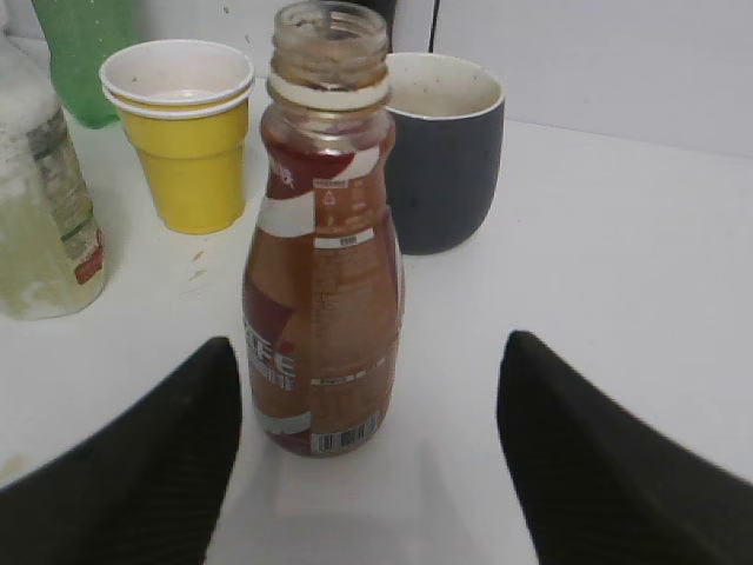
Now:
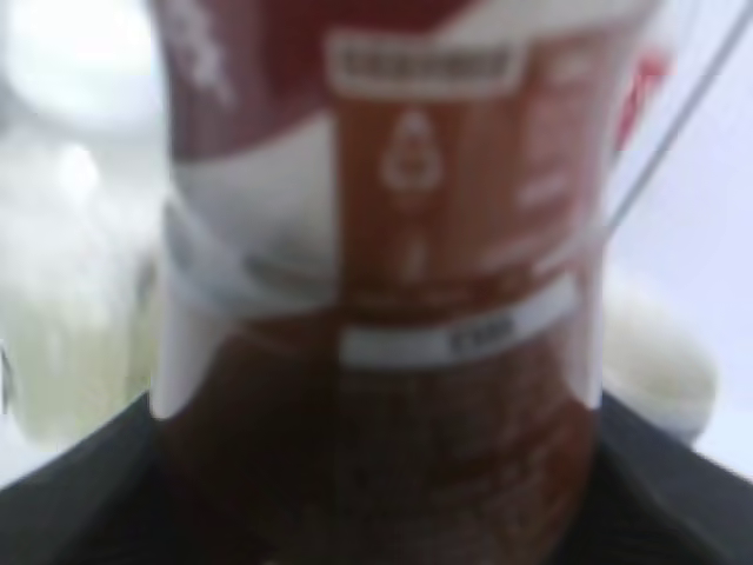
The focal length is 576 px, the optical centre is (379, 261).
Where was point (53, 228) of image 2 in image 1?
out of view
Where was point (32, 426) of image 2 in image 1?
[15, 302]
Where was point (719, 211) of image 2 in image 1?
out of view
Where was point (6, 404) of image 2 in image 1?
out of view
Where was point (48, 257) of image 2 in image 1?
out of view
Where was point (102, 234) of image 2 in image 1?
out of view
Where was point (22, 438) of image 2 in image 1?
[13, 317]
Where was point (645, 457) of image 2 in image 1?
on the gripper
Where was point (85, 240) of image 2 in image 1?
out of view
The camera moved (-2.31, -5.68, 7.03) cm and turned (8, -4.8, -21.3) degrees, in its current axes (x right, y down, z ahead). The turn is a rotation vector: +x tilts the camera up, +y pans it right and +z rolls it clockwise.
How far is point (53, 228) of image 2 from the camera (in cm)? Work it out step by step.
Same point in image 1: out of view, so can't triangulate
Depth ≈ 14.9 cm
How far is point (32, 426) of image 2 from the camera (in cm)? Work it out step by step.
Same point in image 1: (15, 302)
Lens distortion: small
Without the rotation = (15, 302) rotated by (-8, 4.8, 21.3) degrees = (72, 257)
Disparity in y = 257 − 426 = -169 px
Pixels from centre = 257 − 261 = -4 px
Depth = (focal length × move down − pixels from centre × move ahead) / disparity = (576 × (-5.68) − (-4) × 7.03) / (-169) = (-3271.68 − (-28.12)) / (-169) = -3243.56 / (-169) = 19.2 cm
